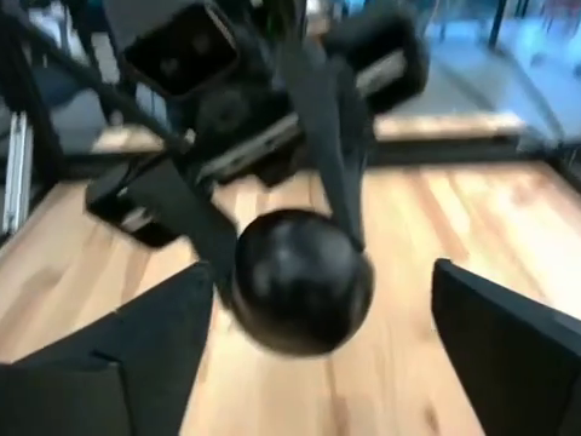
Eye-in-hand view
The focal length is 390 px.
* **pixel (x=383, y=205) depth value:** 0.50 m
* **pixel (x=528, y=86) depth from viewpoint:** 2.99 m
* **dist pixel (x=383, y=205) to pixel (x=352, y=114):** 0.33 m
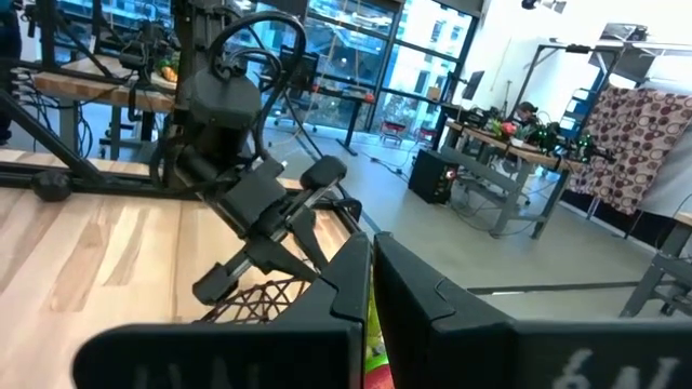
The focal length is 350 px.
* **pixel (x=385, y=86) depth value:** 4.88 m
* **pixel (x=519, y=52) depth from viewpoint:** 4.59 m
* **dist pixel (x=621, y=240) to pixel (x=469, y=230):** 2.14 m
